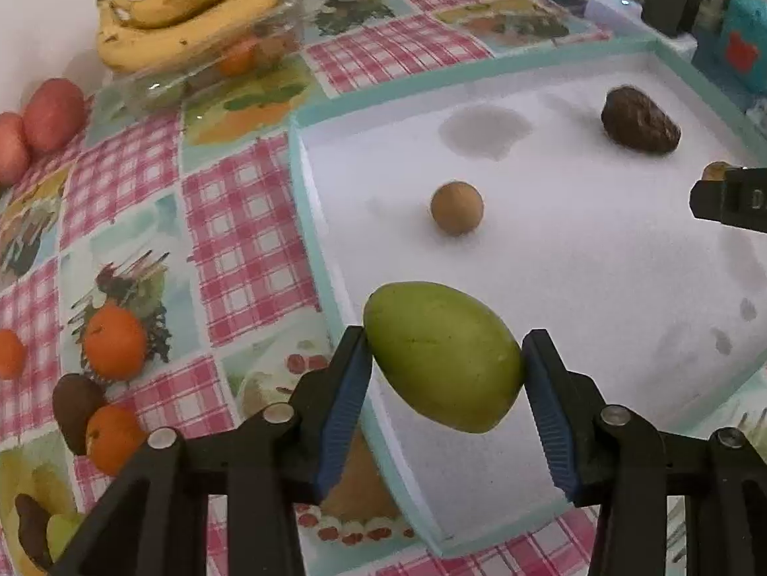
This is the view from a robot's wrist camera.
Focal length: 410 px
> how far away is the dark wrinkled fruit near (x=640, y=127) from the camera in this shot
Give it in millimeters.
220 millimeters
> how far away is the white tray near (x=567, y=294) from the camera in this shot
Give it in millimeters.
184 millimeters
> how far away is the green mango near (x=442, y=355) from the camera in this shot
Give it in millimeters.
103 millimeters
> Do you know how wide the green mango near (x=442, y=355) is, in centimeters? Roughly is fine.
5 centimeters
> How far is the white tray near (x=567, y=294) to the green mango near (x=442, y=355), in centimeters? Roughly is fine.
10 centimeters
